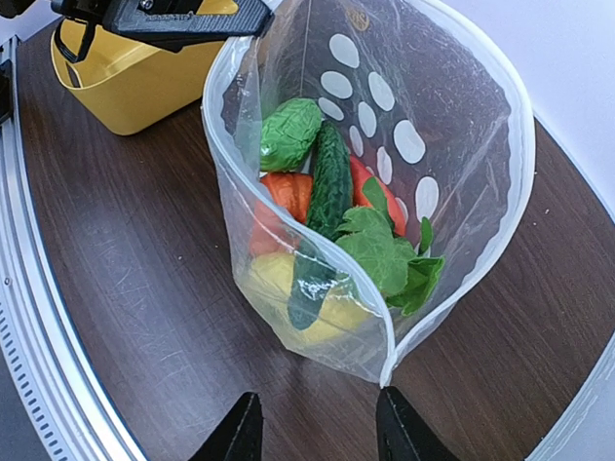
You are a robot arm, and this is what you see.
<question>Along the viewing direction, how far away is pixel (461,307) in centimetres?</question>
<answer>32.9 centimeters.</answer>
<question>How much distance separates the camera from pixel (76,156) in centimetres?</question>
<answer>36.8 centimeters.</answer>
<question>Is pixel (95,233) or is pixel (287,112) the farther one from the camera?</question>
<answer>Pixel (95,233).</answer>
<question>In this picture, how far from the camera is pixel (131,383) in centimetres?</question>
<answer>28.8 centimeters.</answer>
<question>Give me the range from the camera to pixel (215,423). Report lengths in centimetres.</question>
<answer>28.2 centimeters.</answer>
